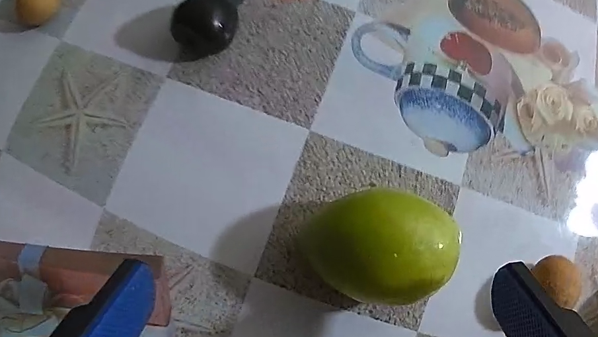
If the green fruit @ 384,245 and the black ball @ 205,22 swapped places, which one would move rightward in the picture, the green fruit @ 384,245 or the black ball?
the black ball
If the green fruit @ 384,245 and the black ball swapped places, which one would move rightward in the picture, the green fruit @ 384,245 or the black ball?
the black ball
